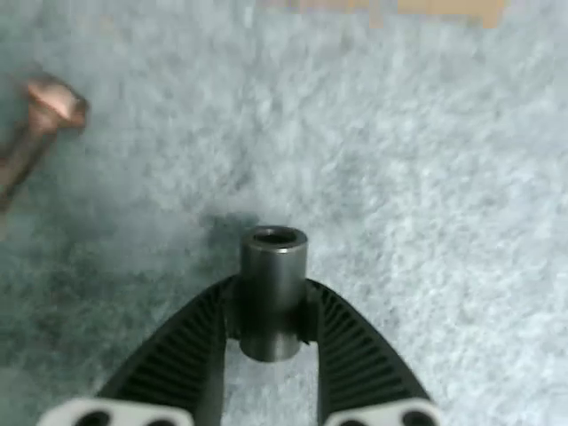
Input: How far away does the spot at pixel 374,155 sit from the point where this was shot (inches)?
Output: It's 5.2in away.
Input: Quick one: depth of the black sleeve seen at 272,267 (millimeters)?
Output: Roughly 104mm.
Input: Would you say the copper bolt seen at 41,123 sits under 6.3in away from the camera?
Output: yes
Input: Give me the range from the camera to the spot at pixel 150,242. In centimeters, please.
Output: Roughly 12.8cm.
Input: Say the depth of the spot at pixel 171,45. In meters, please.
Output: Close to 0.129m.
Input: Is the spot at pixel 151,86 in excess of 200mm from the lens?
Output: no
